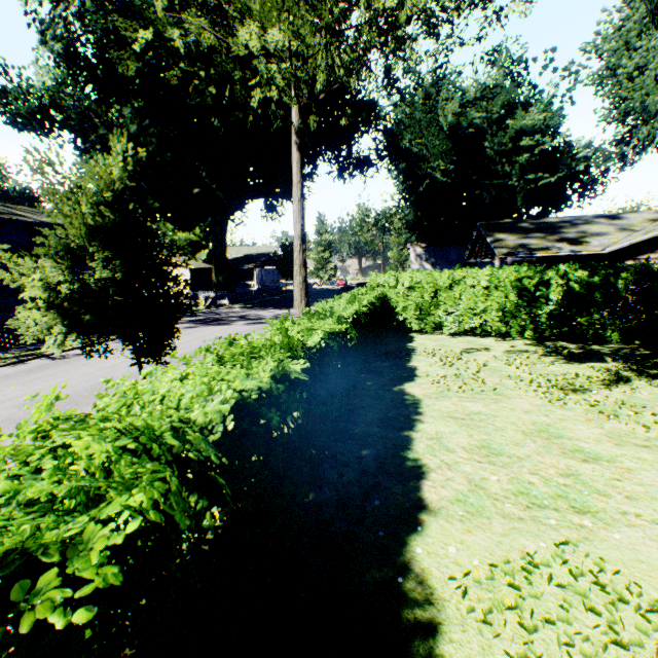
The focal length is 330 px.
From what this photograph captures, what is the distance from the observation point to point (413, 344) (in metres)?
13.5

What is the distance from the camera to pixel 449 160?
35969 millimetres

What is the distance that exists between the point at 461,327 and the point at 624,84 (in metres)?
18.2

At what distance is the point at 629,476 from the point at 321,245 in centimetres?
7062

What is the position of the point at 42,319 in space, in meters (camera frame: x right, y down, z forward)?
(-4.40, -0.15, 5.05)

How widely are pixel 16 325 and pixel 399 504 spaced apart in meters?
6.41

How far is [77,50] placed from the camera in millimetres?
22000

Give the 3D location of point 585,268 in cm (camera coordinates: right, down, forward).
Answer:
(949, -223, 1217)

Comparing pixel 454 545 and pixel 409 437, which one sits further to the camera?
pixel 409 437

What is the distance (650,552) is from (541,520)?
977 mm

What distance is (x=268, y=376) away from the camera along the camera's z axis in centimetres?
297

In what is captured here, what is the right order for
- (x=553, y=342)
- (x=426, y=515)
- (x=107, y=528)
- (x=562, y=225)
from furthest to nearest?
(x=562, y=225) > (x=553, y=342) > (x=426, y=515) > (x=107, y=528)

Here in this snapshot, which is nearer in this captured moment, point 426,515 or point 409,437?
point 426,515

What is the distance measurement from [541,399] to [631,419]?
5.08ft

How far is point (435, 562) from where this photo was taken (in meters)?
3.48

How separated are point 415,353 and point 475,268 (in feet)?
16.6

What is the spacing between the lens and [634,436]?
19.1 ft

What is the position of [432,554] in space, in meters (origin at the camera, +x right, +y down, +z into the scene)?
(1.13, 2.46, 3.58)

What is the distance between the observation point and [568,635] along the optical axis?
8.98ft

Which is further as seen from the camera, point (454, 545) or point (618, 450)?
point (618, 450)

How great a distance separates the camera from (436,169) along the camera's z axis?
3647cm

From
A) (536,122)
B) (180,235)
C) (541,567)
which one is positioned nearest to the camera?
(541,567)

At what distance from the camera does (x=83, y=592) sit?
114cm
